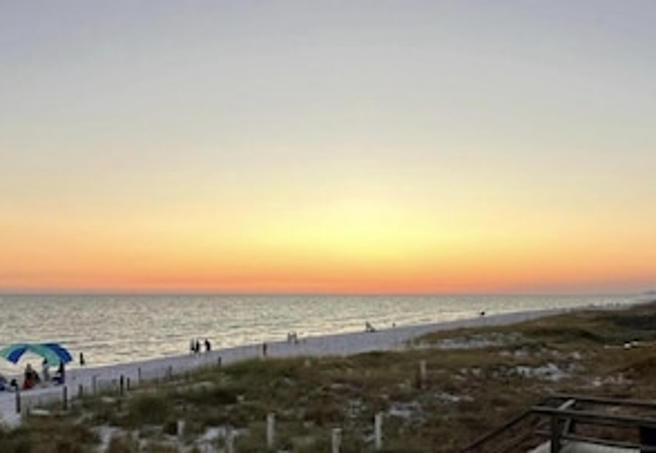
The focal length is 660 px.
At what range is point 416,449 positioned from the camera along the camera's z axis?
14.4 metres

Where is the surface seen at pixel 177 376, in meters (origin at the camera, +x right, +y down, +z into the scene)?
(-6.61, 6.80, 29.80)

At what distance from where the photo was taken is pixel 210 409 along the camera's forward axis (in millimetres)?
20667

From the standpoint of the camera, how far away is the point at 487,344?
4230cm

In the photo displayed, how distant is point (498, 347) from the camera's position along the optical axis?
39.7 metres

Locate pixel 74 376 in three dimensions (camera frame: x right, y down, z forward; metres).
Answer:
(-15.34, 9.34, 41.40)

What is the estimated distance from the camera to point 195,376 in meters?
28.4

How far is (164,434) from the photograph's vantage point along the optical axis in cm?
1772

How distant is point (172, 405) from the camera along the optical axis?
2134 cm

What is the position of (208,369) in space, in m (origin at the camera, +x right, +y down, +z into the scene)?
(-5.36, 6.67, 30.49)

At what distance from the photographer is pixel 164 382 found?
27.1 m

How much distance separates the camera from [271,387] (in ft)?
80.0
